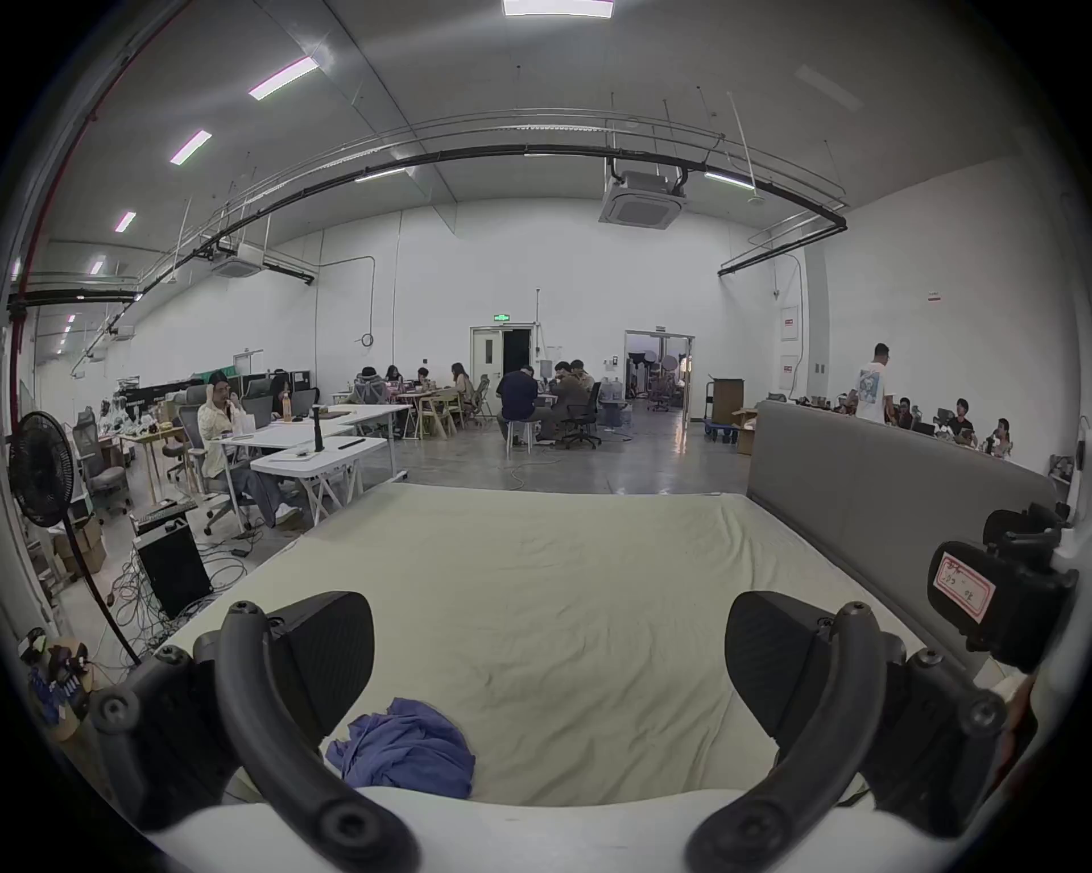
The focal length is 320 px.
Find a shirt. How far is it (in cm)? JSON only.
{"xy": [517, 392], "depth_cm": 400.7}
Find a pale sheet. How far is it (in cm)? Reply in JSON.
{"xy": [559, 626], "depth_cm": 70.6}
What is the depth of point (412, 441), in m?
4.874
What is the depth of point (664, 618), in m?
0.714
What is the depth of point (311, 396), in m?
2.334
